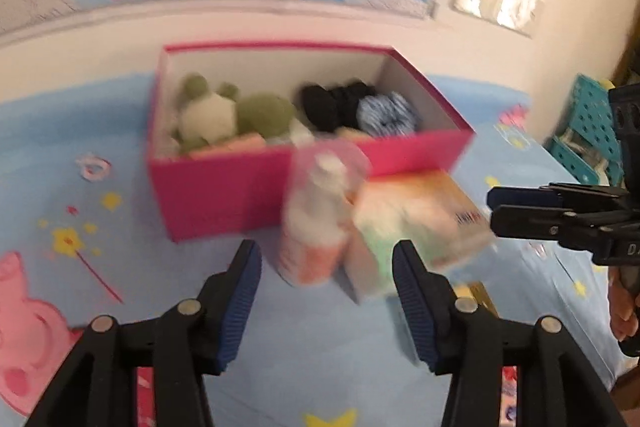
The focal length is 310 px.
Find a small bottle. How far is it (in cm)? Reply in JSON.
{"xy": [317, 215], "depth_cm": 17.8}
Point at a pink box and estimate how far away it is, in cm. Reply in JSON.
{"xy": [231, 191], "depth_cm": 21.0}
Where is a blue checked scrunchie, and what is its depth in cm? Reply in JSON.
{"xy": [388, 114], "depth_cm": 33.7}
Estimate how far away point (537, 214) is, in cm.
14.2
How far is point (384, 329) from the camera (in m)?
0.21
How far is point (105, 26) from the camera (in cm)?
25.6
